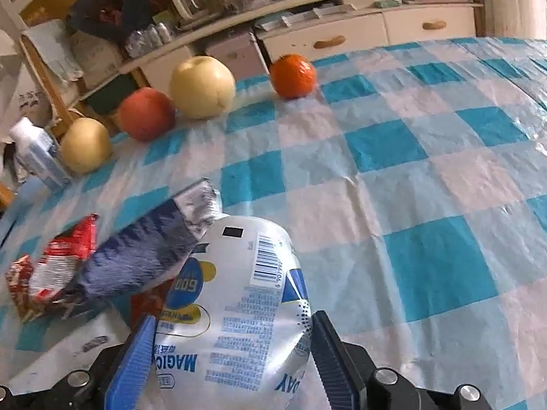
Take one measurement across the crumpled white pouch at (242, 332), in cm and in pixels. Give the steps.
True size ≈ 5.8 cm
Edges: (158, 323), (310, 341)
Apparent size = √((310 - 158)² + (341 - 323)²) = 153 px
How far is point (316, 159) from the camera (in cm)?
22.6
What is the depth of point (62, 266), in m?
0.245
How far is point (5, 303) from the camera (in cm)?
29.3
